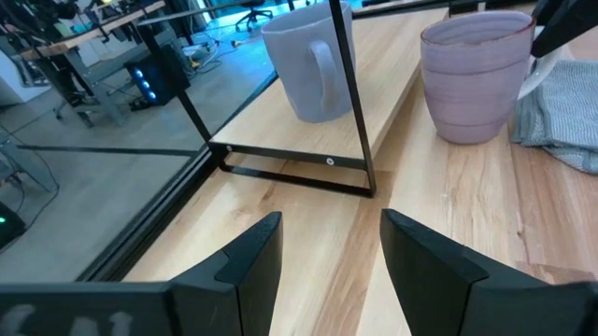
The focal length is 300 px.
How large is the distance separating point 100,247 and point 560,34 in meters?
1.99

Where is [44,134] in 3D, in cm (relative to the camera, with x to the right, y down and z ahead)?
(-290.7, -40.7, 337.9)

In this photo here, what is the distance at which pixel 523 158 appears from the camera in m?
0.27

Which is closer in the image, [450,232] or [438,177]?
[450,232]

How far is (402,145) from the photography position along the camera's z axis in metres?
0.33

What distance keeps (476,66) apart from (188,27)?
4340mm

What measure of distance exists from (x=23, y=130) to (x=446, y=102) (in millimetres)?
4898

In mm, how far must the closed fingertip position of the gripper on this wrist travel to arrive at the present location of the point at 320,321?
130

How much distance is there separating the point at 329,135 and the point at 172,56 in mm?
3248

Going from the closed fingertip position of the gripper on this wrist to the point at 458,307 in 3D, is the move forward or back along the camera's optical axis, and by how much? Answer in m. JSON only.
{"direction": "back", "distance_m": 0.048}

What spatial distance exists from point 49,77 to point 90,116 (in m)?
0.63

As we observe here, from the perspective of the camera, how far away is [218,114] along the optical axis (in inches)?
98.75

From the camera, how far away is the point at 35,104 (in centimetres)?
384.2

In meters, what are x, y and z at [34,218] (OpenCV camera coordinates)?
(-1.846, 0.331, 2.064)

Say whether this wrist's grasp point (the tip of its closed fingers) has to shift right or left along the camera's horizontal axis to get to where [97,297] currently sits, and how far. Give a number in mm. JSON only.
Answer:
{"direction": "left", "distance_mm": 34}

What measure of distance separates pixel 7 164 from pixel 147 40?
114.46 inches

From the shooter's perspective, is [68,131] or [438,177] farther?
[68,131]

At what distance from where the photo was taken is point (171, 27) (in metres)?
3.47

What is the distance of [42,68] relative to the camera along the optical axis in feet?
8.88

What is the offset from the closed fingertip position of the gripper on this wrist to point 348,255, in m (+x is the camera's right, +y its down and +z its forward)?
(0.027, 0.049, 0.133)

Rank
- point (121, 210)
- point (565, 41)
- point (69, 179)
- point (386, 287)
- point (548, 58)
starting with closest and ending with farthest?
1. point (386, 287)
2. point (565, 41)
3. point (548, 58)
4. point (121, 210)
5. point (69, 179)

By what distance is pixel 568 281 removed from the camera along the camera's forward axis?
18.6 centimetres

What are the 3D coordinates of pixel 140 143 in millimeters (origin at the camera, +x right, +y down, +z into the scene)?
(-1351, -232, 2523)

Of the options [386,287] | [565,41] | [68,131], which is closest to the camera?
[386,287]

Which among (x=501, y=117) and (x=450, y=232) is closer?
(x=450, y=232)

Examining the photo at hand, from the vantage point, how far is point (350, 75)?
8.30 inches

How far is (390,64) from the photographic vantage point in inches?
15.10
